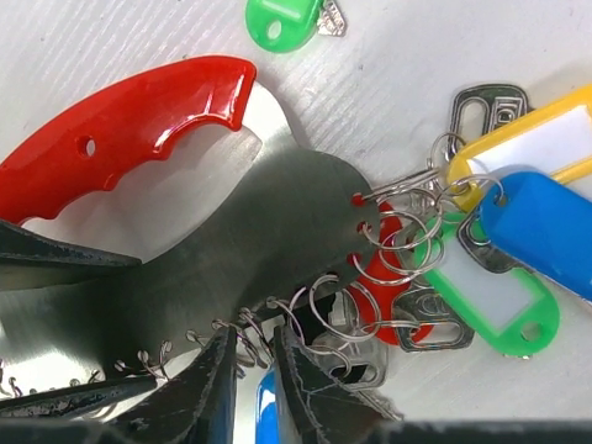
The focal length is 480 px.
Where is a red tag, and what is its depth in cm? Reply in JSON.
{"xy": [391, 297], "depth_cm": 14.4}
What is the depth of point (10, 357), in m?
0.184
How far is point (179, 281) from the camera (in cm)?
16.3
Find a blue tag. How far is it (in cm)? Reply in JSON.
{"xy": [264, 433], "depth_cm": 17.1}
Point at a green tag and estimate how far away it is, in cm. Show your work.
Location: (286, 10)
Edge pixels: (244, 17), (318, 17)
Span in the image = 318 − 244 = 74 px
Real span ≈ 2.3 cm
Depth = focal length × real span / span in the image = 480 × 2.3 / 74 = 14.9 cm
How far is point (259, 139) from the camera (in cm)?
15.4
